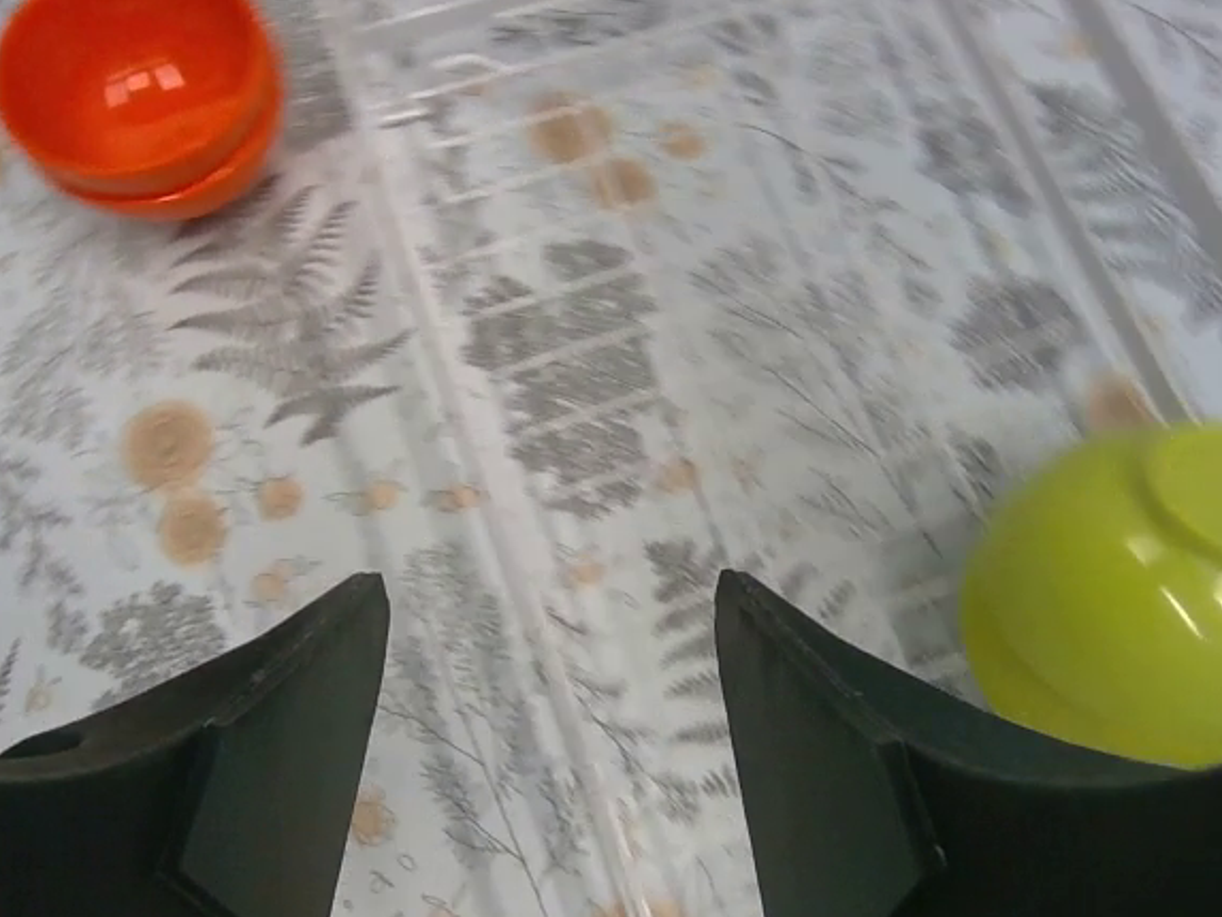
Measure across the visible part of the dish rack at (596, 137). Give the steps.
True size ≈ 30.3 cm
Edges: (488, 491), (1102, 270)
Apparent size = √((1102 − 488)² + (491 − 270)²) = 653 px
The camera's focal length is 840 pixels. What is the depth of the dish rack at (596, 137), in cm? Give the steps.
Depth = focal length × true size / apparent size = 840 × 30.3 / 653 = 39.0 cm
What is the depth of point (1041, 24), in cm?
41.7
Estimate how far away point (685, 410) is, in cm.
37.2
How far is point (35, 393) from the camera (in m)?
0.37
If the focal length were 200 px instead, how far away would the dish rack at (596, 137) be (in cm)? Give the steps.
Depth = focal length × true size / apparent size = 200 × 30.3 / 653 = 9.3 cm
